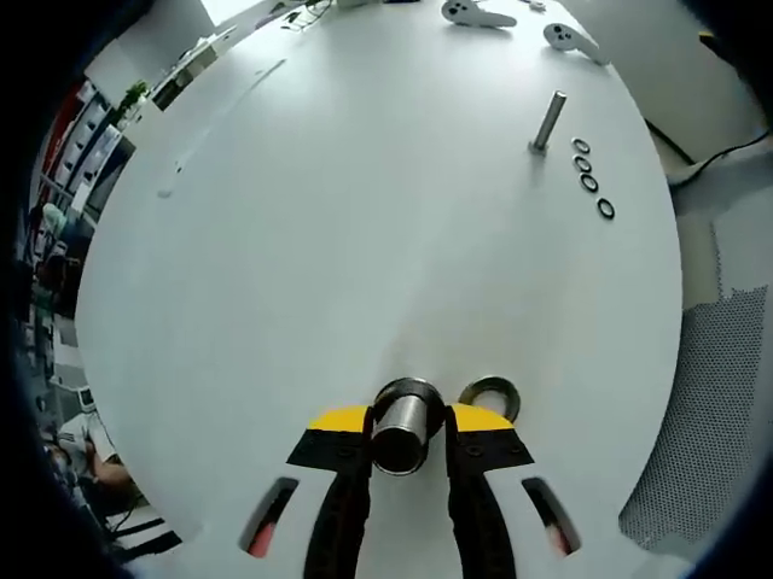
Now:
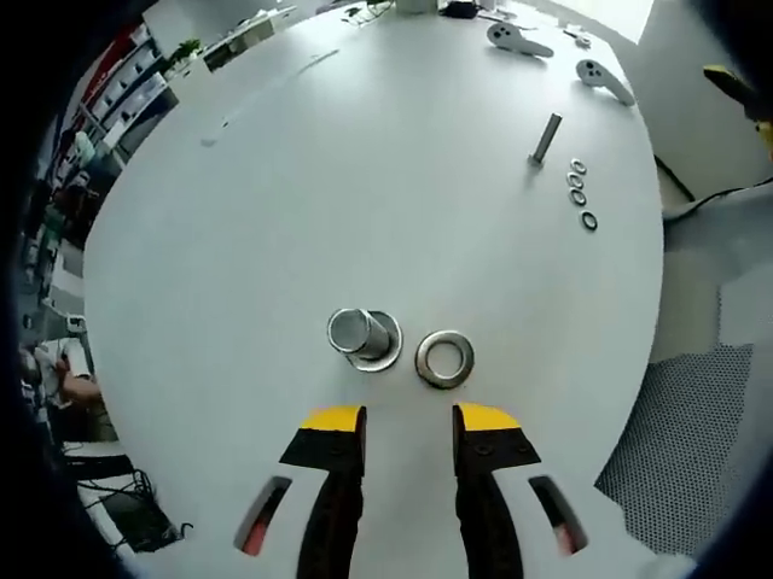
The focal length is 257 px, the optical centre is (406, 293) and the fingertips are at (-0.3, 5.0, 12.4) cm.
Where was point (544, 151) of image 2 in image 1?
[546, 137]
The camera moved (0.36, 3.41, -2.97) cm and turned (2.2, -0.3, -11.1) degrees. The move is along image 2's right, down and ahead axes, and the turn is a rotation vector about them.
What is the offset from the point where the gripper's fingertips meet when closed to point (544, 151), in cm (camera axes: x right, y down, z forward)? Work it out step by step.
In image 1: (546, 137)
Lens distortion: too large to triangulate
Estimated depth ≈ 17.5 cm
Right of the camera ≈ 12.0 cm
Down from the camera ≈ -12.5 cm
From the fingertips = (right, down, depth) - fingertips = (12.0, -12.5, 17.5) - (-0.3, 5.0, 12.4) = (12.3, -17.5, 5.1) cm
If I closed now, would that point be between the fingertips? no
